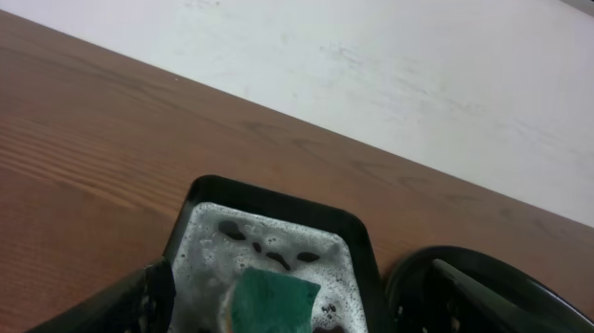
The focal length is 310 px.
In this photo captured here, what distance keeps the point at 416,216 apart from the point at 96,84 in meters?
0.516

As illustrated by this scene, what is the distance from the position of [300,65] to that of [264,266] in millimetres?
395

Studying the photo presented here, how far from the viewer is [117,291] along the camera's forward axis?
0.070 m

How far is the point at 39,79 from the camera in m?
0.411

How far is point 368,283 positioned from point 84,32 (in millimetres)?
620

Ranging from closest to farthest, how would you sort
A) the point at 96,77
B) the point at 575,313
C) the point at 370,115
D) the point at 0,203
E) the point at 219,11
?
the point at 0,203 < the point at 575,313 < the point at 96,77 < the point at 219,11 < the point at 370,115

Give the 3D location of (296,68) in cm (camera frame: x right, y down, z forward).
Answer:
(-0.1, -18.0, 57.0)

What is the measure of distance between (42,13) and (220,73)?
31.6cm

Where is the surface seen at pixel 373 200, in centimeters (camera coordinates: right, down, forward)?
(11.5, 5.1, 46.9)

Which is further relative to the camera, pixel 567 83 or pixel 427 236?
pixel 567 83

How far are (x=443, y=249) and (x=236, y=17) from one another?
0.482m

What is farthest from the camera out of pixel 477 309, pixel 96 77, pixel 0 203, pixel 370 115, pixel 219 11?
pixel 370 115

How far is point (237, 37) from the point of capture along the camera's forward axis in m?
0.547

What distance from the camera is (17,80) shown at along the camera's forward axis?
1.287 ft

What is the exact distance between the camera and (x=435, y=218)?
495mm

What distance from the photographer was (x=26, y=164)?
29.4cm

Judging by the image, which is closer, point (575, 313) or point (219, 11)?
point (575, 313)

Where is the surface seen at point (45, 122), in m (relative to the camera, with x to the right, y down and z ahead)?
(-0.284, -0.050, 0.350)

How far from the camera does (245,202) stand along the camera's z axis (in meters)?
0.329

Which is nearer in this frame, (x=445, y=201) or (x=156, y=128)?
(x=156, y=128)

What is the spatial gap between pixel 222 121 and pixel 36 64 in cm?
26.7

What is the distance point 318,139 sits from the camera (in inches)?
22.54

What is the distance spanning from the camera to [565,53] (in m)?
0.545
